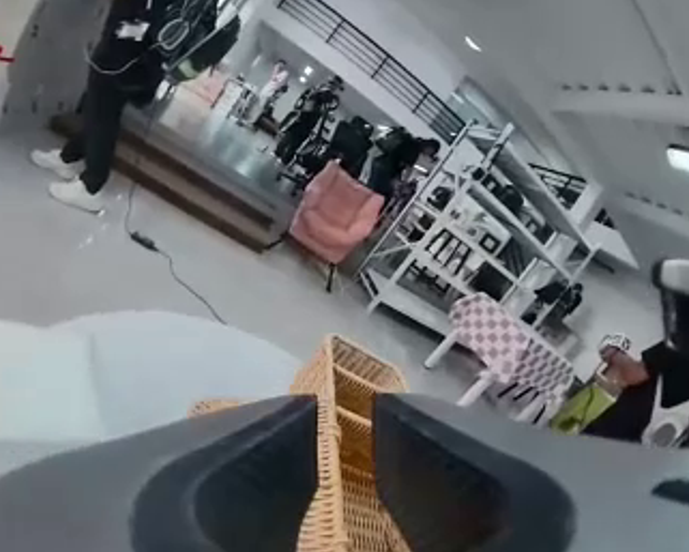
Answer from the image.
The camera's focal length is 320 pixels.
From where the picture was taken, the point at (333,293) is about 272.0cm away.
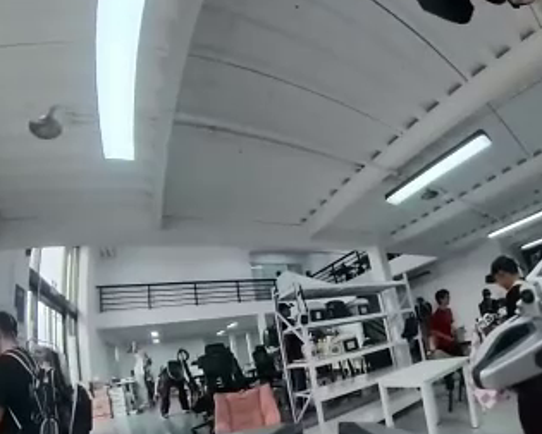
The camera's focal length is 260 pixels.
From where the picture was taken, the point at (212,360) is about 352.4cm away.
